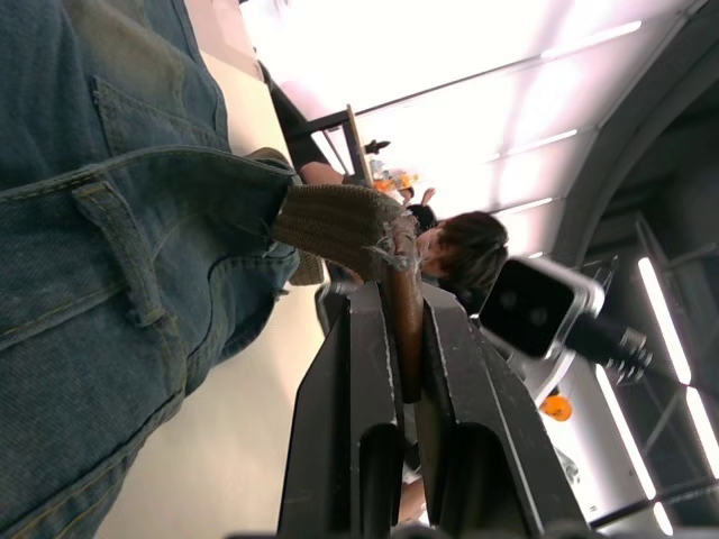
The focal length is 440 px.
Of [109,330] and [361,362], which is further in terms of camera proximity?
[109,330]

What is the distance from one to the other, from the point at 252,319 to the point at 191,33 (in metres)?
0.221

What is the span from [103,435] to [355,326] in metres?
0.122

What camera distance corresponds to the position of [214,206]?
229 millimetres

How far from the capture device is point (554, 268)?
0.222 metres

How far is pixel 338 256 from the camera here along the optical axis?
0.146 meters

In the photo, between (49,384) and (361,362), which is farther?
(49,384)

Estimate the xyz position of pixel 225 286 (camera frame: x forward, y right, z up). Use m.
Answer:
(0.261, -0.077, -0.012)

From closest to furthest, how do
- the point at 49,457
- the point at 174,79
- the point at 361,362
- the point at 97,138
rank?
1. the point at 361,362
2. the point at 49,457
3. the point at 97,138
4. the point at 174,79

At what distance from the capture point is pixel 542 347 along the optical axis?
0.210 meters

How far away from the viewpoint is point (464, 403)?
0.205ft

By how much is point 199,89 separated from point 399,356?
0.302m

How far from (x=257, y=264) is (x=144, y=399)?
4.86 inches

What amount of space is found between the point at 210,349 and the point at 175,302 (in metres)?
0.039

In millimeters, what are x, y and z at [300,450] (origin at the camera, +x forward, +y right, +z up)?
(60, -8, -25)

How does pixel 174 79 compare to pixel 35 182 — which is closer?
pixel 35 182

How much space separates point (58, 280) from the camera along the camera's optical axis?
148 mm

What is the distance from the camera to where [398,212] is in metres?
0.117

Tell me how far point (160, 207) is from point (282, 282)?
0.126 meters

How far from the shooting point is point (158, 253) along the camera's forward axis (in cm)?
19.8

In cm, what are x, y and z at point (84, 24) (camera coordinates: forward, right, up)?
(20.2, -12.5, 11.1)

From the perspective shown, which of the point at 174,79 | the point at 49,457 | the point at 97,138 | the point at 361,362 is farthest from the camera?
the point at 174,79

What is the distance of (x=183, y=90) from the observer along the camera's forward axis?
292mm
